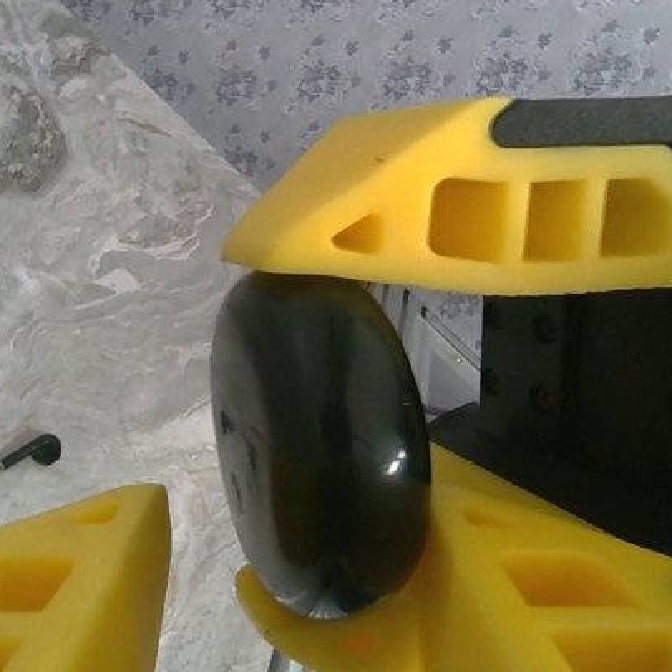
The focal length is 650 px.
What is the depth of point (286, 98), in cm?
66.6
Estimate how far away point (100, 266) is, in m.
0.45
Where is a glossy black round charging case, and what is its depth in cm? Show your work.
Pixel: (321, 440)
Edges: (301, 275), (344, 613)
Span in pixels = √((344 − 301)² + (613 − 275)²) = 341 px
Actual span ≈ 4.1 cm
Distance from the camera = focal length × actual span ÷ span in pixels = 650 × 4.1 ÷ 341 = 7.8 cm
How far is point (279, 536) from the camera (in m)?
0.08
